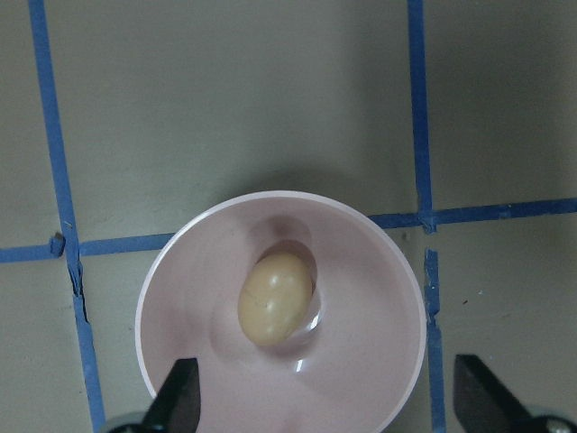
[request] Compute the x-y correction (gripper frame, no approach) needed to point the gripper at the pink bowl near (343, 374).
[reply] 0.019 metres right; 0.045 metres down.
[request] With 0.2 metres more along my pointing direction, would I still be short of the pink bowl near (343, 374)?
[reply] No.
